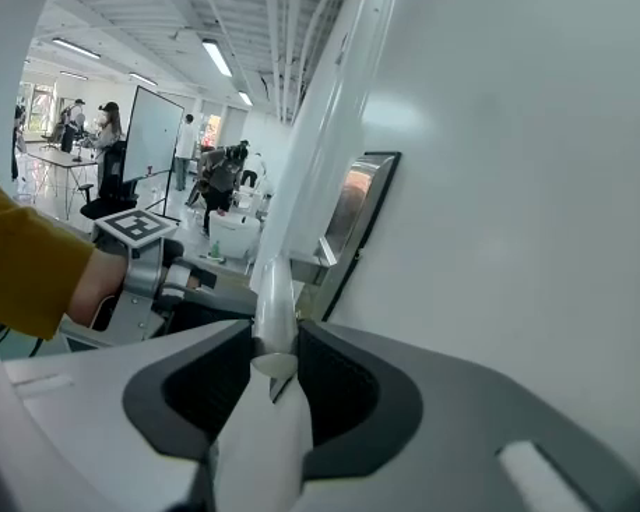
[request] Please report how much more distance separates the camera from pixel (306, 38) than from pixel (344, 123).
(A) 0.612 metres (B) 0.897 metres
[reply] (B) 0.897 metres
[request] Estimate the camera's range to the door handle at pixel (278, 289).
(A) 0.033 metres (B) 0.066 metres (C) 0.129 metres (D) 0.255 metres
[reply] (C) 0.129 metres
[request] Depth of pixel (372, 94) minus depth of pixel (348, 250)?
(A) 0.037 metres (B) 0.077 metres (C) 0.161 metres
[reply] (A) 0.037 metres
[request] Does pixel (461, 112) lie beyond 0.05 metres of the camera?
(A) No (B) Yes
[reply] (B) Yes
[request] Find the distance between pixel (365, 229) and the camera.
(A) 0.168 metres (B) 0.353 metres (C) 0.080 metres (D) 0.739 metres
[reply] (A) 0.168 metres
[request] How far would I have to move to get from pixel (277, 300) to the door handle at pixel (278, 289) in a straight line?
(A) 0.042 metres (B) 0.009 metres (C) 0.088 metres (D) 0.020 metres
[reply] (B) 0.009 metres
